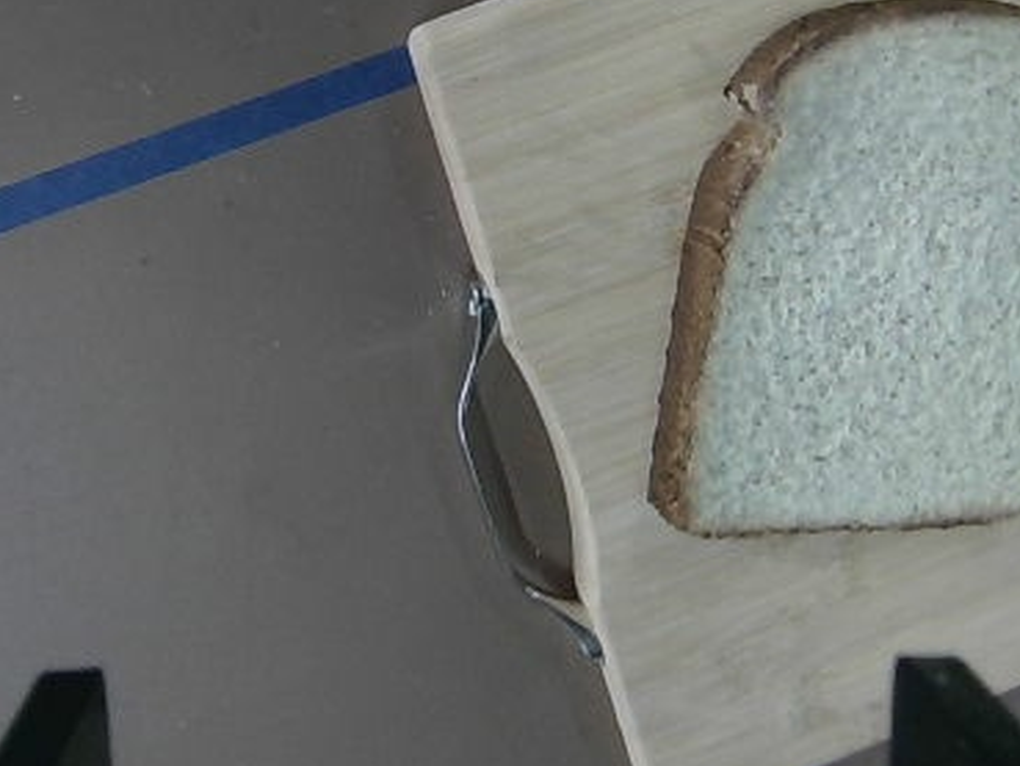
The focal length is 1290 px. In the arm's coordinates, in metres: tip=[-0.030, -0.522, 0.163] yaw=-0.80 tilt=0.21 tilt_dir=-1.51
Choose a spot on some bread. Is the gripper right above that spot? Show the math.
Bread: pixel (896, 233)
Spot straight below the gripper: (341, 306)
Offset right in the image ≈ 0.131 m
Offset up in the image ≈ 0.017 m
Image right, in the arm's axes = (cos(yaw), sin(yaw)) = (cos(-0.80), sin(-0.80)) = (0.697, -0.717)
Image up, in the arm's axes = (-sin(yaw), cos(yaw)) = (0.717, 0.697)
Move = offset right × image right + offset up × image up = 0.131 × (0.697, -0.717) + 0.017 × (0.717, 0.697) = (0.103, -0.082) m
Goal = tip + move = (-0.030, -0.522) + (0.103, -0.082) = (0.073, -0.604) m
Distance to move = √(0.103² + (-0.082)²) = 0.132 m
Lined up (within 0.02 m)? 0.132 ≥ 0.02, so no
